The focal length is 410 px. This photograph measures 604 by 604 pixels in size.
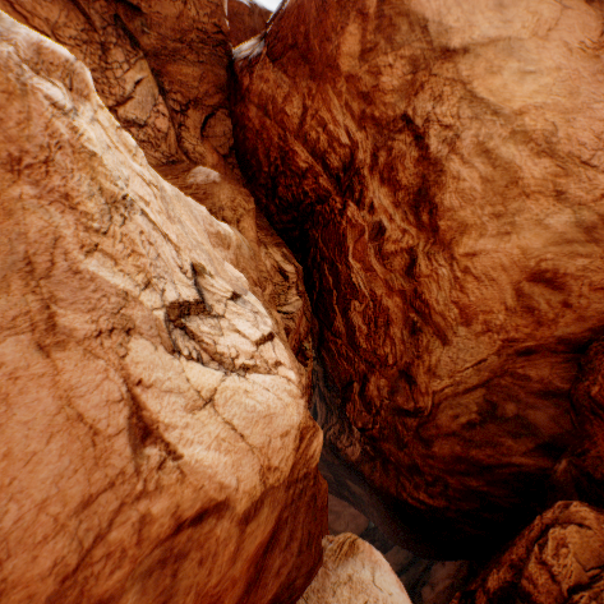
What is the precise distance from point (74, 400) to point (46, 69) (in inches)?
167

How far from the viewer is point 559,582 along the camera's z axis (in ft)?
30.2

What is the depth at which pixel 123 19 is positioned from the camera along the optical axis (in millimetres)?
16038

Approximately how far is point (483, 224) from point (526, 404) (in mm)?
6337

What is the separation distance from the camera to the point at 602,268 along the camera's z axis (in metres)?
12.3

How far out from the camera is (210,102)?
64.3ft

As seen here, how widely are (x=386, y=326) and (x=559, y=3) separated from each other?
11.9 metres

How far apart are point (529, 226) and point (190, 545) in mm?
12357

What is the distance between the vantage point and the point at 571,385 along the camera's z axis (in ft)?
44.2

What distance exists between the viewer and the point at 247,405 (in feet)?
21.0

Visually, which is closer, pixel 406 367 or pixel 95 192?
pixel 95 192

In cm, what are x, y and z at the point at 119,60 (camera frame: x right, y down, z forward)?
(-638, -853, 1489)

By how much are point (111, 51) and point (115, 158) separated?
36.5 ft

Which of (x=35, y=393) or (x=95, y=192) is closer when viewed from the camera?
(x=35, y=393)

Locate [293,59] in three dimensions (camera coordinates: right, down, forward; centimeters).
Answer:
(-29, -994, 1682)

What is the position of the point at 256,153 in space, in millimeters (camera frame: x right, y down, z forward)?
(-2149, -7203, 20076)

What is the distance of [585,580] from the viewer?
9118 mm

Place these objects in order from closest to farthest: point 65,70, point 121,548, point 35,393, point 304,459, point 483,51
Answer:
point 35,393
point 121,548
point 65,70
point 304,459
point 483,51

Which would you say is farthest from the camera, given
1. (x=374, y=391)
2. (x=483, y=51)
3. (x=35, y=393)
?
(x=374, y=391)

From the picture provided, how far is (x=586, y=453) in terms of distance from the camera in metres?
13.0

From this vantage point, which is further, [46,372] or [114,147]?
[114,147]

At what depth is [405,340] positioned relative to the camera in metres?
15.1

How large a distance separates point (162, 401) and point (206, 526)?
5.57 ft
